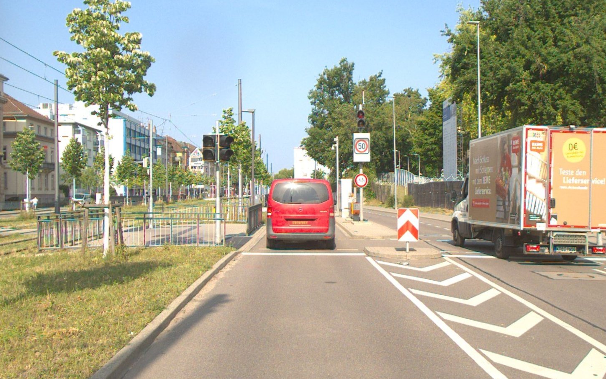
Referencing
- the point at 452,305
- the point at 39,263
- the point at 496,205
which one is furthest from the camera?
the point at 496,205

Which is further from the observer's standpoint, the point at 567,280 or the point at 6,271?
the point at 6,271

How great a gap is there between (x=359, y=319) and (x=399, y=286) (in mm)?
3177

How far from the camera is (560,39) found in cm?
4566

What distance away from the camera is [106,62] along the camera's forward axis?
14.1m

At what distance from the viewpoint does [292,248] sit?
61.3ft

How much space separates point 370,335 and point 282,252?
406 inches

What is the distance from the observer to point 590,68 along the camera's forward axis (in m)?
41.8

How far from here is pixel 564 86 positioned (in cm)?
4575

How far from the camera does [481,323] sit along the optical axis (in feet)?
26.3

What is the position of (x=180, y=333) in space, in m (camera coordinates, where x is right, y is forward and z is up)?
(-1.31, 7.21, -1.47)

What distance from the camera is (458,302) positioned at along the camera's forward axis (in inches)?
376

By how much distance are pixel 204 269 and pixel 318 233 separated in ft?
18.2

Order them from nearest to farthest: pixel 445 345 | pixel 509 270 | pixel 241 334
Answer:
pixel 445 345 < pixel 241 334 < pixel 509 270

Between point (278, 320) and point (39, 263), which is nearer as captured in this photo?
point (278, 320)

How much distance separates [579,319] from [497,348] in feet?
6.87

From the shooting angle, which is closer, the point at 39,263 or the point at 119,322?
the point at 119,322

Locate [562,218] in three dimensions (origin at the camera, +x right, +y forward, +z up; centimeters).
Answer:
(559, 1444, -60)

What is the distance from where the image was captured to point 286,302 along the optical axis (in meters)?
9.39

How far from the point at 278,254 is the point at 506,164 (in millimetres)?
5941

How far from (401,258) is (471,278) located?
3.83 metres

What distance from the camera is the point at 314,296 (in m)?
10.0

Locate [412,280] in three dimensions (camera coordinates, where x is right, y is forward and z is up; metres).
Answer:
(1.93, 11.85, -1.53)
